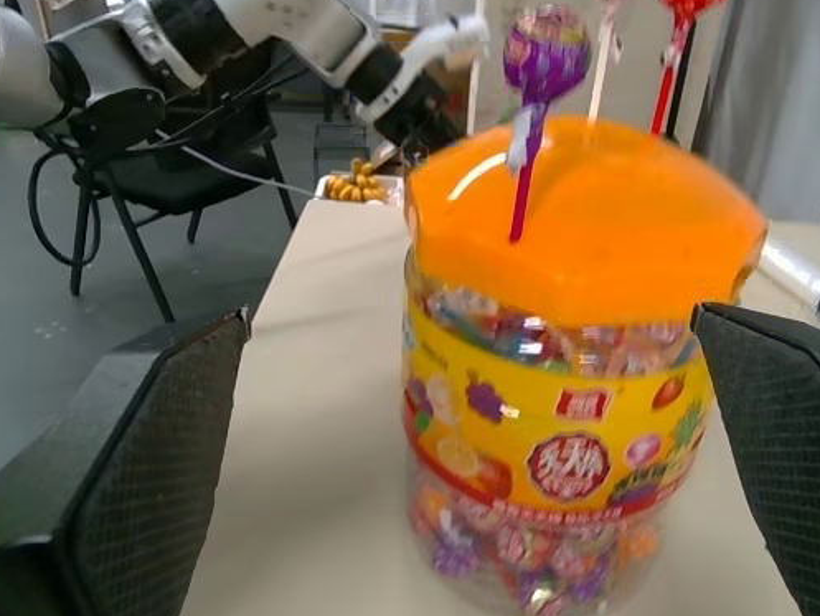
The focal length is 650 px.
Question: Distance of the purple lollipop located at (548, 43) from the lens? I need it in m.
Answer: approximately 0.191m

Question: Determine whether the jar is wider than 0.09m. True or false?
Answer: true

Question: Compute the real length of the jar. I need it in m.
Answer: approximately 0.241m

